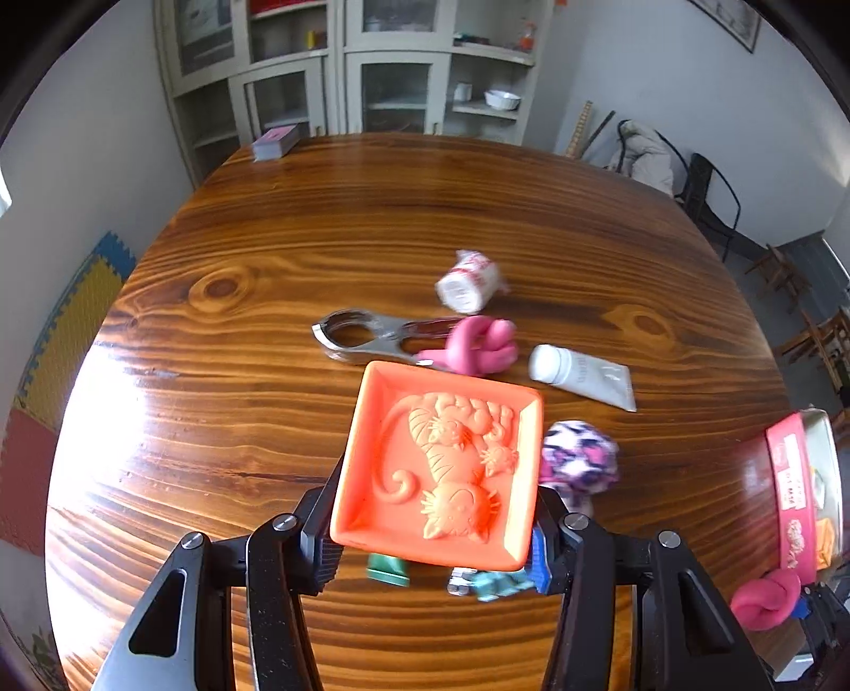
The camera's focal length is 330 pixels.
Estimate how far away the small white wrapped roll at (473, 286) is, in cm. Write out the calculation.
Actual size: about 4.1 cm
Edge pixels: (449, 270), (491, 298)
Size in pixels = sqrt((491 - 449)^2 + (298 - 270)^2) = 50 px
Depth = focal length * actual size / size in pixels = 330 * 4.1 / 50 = 27.1 cm
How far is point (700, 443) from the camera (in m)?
0.233
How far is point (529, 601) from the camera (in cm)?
16.9
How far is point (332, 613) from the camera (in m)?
0.157
